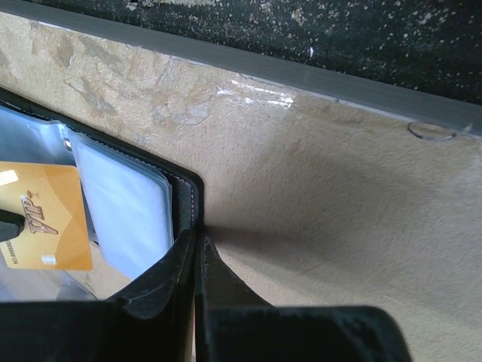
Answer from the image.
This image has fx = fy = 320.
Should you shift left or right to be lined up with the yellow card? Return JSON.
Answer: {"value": "left"}
